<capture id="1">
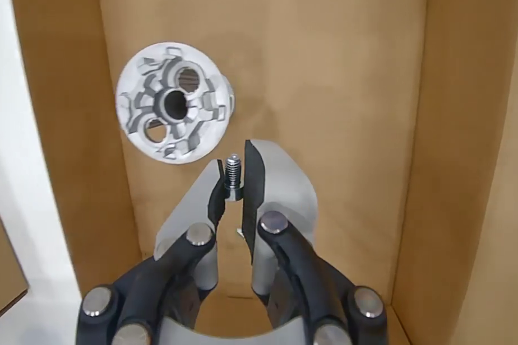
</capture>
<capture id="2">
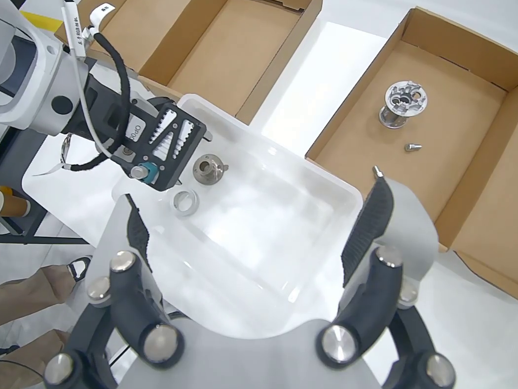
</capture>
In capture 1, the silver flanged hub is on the left.
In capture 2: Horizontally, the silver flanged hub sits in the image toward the right.
